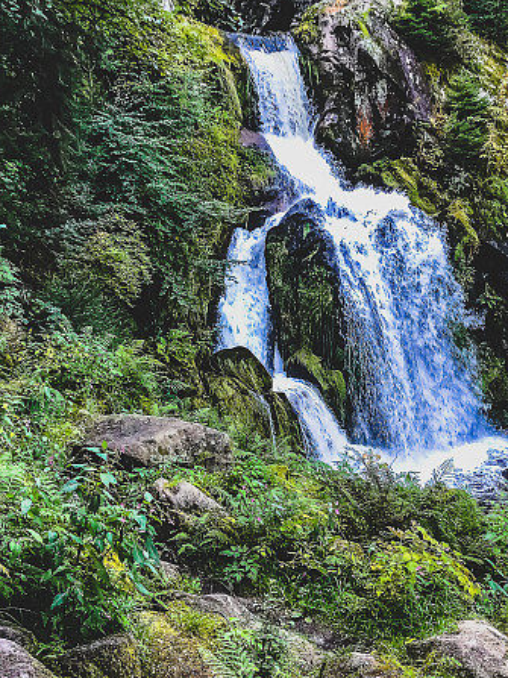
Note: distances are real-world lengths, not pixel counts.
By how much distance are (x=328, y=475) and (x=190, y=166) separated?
206 inches

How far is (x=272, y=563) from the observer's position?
5014 millimetres

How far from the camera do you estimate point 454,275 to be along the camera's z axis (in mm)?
13545

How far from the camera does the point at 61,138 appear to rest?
25.6ft

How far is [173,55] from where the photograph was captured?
348 inches

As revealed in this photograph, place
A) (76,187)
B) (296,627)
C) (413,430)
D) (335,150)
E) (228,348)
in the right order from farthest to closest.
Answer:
(335,150)
(413,430)
(228,348)
(76,187)
(296,627)

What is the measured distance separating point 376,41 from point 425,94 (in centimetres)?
182

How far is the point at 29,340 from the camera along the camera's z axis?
688 cm

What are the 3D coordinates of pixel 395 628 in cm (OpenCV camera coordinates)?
(102, 203, 468)

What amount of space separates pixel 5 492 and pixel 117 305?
5209 millimetres

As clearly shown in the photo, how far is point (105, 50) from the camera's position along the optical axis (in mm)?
8125

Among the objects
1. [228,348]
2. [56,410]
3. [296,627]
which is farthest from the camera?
[228,348]

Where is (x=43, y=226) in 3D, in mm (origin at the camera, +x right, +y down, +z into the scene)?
(-2536, -1393, 7983)

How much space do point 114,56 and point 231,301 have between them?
4239mm

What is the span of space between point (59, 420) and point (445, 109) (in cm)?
1329

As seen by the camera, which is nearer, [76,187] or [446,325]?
[76,187]

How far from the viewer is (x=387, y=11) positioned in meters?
15.5

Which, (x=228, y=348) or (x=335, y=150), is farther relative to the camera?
(x=335, y=150)

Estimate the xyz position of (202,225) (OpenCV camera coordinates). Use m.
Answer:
(-0.76, -1.74, 9.67)

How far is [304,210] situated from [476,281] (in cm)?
452

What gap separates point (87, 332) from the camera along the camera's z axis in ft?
24.5

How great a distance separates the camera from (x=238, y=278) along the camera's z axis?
11058mm

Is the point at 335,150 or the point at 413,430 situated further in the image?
the point at 335,150
